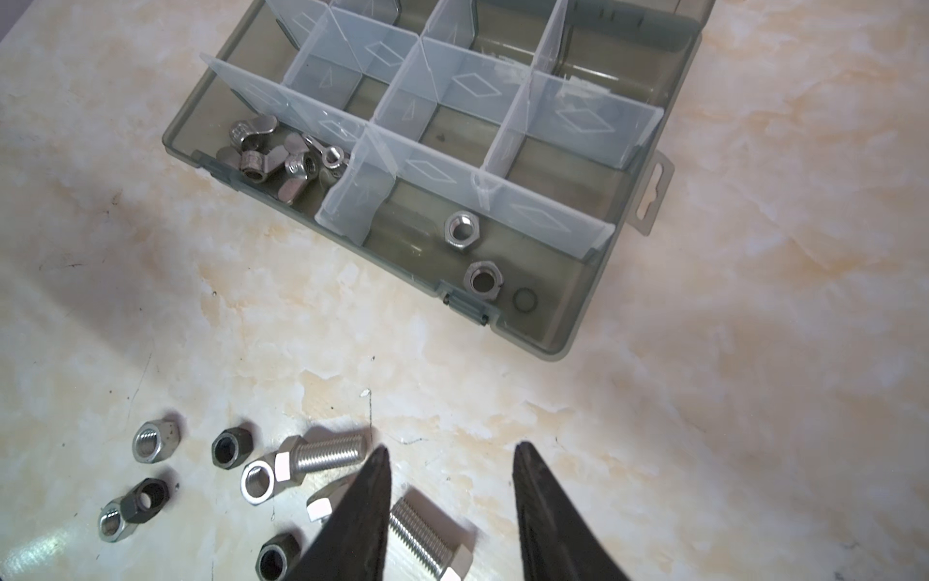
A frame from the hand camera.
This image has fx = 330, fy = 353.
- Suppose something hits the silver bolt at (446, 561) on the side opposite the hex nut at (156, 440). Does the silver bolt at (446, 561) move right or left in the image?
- left
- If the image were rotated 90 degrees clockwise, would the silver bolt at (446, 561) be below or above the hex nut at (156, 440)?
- below
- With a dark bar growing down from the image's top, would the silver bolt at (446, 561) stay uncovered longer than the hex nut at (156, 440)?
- yes
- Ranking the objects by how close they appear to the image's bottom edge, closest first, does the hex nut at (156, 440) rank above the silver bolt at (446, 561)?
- no
